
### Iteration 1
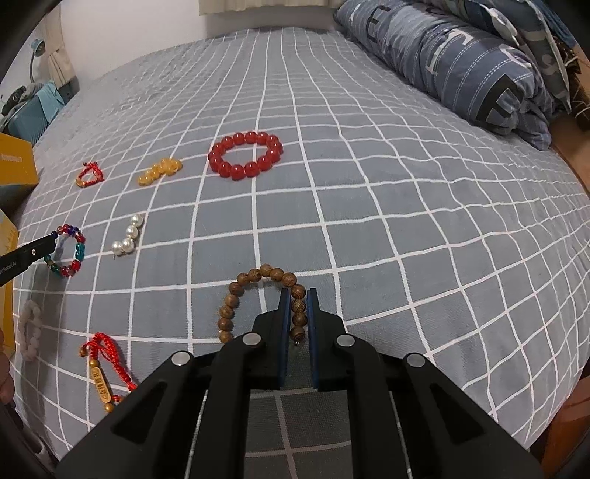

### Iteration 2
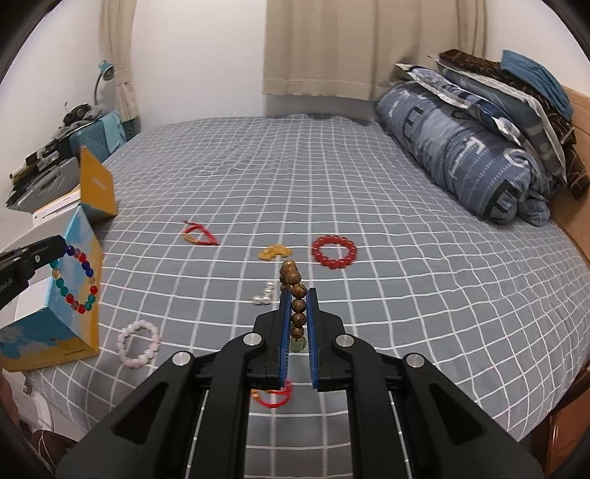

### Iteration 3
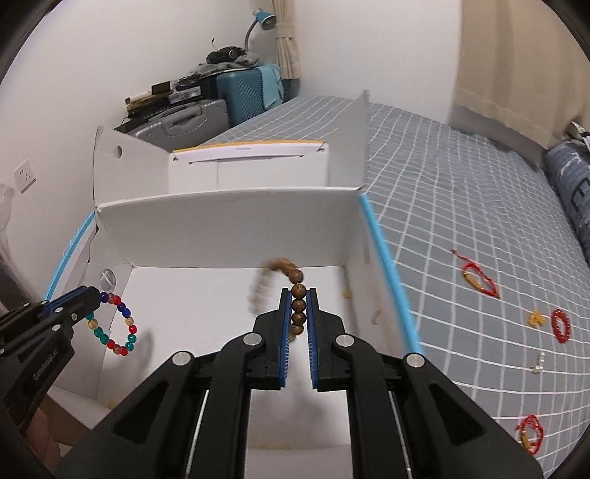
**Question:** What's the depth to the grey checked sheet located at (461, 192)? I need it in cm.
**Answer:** 48.8

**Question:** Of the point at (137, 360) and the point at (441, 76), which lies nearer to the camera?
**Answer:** point at (137, 360)

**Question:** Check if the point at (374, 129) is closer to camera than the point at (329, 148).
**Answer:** Nope.

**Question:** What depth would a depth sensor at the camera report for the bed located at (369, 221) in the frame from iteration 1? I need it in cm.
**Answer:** 16.8

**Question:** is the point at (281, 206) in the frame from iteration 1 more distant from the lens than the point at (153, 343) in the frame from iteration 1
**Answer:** Yep.

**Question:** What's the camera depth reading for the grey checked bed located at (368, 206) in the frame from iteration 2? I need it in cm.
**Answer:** 49.2

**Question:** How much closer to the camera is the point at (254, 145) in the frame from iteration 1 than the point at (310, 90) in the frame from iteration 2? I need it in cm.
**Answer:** 65.0

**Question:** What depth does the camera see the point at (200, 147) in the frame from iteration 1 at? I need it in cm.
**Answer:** 22.2

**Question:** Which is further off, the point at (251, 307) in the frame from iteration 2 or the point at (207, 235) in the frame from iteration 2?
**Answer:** point at (207, 235) in the frame from iteration 2

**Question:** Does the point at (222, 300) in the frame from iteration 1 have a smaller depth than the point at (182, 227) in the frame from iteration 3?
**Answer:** Yep.

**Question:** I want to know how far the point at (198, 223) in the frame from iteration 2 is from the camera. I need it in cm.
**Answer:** 42.1

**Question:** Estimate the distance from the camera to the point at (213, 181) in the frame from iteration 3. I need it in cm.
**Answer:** 41.9

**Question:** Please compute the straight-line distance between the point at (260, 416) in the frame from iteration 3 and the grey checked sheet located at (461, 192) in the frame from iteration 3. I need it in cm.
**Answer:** 64.1

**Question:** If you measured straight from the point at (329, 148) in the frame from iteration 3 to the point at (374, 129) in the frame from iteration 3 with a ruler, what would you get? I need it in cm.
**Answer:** 49.2

